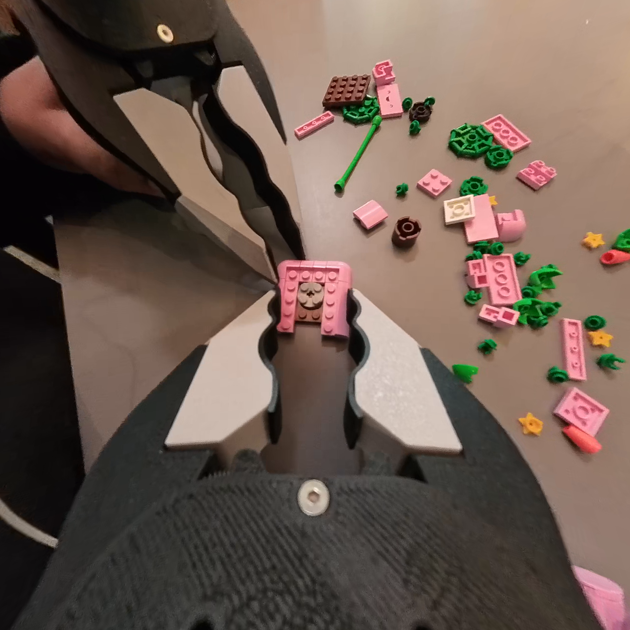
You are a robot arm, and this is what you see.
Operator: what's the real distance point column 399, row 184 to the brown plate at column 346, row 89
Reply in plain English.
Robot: From point column 399, row 184 to the brown plate at column 346, row 89 it is 9.7 centimeters.
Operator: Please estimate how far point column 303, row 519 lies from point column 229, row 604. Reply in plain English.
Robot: The direct distance between point column 303, row 519 and point column 229, row 604 works out to 1.5 centimeters.
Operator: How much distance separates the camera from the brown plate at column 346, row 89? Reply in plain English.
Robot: The brown plate at column 346, row 89 is at a depth of 20.8 centimeters.
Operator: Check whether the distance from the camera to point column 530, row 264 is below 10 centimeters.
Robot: no
